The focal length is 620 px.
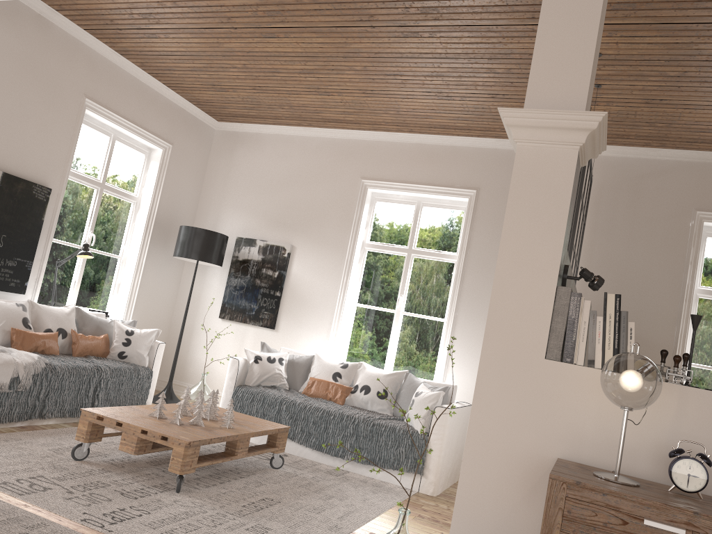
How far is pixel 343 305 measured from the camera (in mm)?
6216

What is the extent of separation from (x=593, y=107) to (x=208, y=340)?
175 inches

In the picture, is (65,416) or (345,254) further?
(345,254)

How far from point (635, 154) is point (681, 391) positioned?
3.87 m

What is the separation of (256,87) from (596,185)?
323 cm

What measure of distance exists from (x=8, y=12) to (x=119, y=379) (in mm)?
2922

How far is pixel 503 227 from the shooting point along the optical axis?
2.37 meters

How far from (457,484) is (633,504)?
3.50 meters

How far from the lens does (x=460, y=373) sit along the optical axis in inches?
223

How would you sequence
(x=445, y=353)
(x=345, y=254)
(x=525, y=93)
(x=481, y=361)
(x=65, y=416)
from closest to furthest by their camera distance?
(x=481, y=361), (x=65, y=416), (x=525, y=93), (x=445, y=353), (x=345, y=254)

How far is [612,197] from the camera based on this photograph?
544 cm

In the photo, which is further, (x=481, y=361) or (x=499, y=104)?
(x=499, y=104)

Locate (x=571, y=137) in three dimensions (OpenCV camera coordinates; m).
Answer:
(0.81, -0.49, 2.31)

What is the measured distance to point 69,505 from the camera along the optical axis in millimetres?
2853

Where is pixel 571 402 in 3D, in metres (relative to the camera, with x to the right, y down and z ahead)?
(0.76, 0.48, 2.18)

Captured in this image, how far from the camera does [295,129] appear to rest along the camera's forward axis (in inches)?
264

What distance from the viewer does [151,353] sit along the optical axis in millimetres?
5255

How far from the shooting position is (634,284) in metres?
5.25

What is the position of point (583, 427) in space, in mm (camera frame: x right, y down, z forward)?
(794, 559, 2150)

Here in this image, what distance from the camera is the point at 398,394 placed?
17.2ft

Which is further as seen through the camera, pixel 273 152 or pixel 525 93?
pixel 273 152

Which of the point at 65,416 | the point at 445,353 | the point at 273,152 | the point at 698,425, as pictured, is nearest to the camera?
the point at 698,425

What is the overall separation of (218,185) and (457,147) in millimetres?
2733
